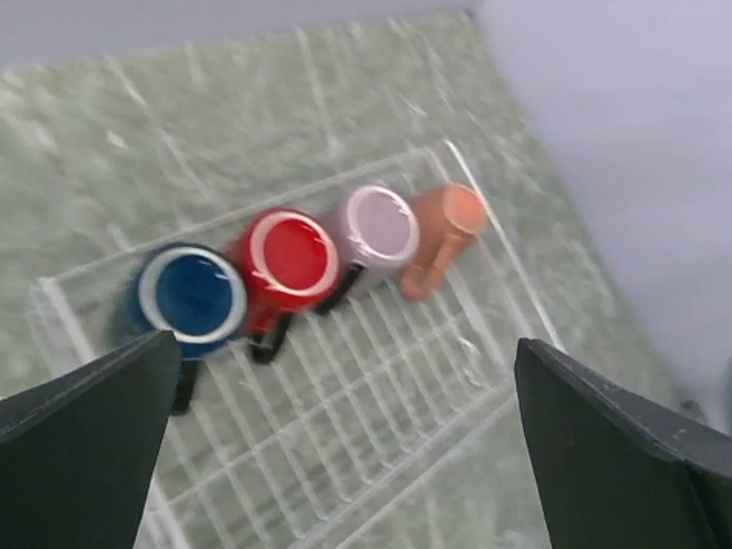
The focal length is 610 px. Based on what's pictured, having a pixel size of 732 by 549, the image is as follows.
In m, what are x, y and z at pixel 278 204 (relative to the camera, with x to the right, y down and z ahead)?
(-0.093, -0.074, 0.641)

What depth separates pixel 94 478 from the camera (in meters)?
0.106

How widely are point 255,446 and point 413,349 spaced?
210 mm

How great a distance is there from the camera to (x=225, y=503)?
516 millimetres

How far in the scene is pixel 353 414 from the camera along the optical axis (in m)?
0.608

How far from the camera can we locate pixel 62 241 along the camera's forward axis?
51.6cm

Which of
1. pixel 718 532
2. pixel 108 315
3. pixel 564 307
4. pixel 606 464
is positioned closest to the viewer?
pixel 718 532

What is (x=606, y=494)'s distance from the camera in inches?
3.63

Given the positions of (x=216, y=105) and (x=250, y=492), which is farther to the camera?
(x=216, y=105)

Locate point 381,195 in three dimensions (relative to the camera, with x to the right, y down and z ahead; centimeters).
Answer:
(1.4, -7.1, 54.3)

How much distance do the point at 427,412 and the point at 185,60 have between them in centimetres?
45.7

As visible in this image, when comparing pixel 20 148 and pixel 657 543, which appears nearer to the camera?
pixel 657 543

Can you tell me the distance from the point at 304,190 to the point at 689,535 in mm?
614

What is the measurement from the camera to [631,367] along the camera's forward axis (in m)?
0.867

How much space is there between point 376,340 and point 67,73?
40.1 centimetres

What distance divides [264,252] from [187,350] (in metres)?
0.097

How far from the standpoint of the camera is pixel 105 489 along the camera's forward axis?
0.362 ft

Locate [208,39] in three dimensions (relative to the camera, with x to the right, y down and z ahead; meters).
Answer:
(-0.173, -0.258, 0.661)

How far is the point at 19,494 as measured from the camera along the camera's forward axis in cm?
8.3

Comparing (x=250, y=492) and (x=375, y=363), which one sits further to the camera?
(x=375, y=363)

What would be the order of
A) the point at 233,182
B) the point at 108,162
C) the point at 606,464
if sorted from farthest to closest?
the point at 233,182
the point at 108,162
the point at 606,464

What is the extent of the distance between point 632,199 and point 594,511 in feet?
2.872

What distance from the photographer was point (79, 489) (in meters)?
0.100
